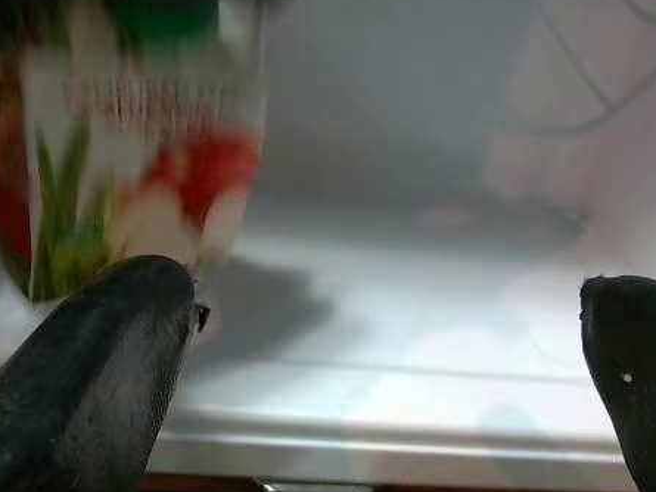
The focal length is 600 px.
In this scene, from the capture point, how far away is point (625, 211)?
0.32m

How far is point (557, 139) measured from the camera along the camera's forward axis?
361 millimetres

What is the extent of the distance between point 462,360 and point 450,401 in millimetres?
25

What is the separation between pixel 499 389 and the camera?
0.749 feet

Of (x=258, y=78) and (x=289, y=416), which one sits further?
(x=289, y=416)

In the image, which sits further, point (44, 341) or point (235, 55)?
point (235, 55)

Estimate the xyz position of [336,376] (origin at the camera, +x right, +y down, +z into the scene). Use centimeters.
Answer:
(0.3, 4.9, 22.4)

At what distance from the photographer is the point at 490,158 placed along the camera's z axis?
1.204 feet

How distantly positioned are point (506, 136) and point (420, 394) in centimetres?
20.2

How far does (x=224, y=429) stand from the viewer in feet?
0.68

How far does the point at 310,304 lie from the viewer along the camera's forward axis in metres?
0.26

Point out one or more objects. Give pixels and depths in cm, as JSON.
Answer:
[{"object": "carton", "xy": [120, 136], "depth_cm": 14.9}]

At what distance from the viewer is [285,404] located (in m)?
0.21

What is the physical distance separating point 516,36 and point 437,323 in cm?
18.2

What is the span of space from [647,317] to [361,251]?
0.22 meters

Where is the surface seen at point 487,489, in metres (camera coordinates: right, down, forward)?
(0.061, 0.093, 0.227)

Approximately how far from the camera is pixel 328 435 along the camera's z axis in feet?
0.69

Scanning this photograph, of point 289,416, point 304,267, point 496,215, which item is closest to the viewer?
point 289,416
